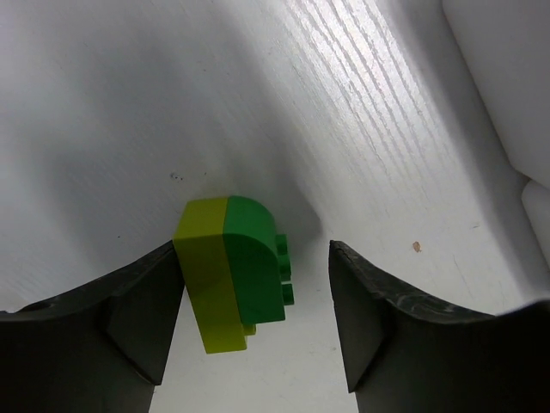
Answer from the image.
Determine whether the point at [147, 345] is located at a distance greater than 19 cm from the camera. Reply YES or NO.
NO
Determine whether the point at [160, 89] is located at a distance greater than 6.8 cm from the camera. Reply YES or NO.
YES
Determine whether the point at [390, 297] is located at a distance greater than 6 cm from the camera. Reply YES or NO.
YES
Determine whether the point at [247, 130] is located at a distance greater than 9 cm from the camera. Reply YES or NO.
YES
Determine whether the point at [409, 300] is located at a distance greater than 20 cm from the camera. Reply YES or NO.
NO
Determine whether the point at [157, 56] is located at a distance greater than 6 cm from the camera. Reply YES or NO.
YES
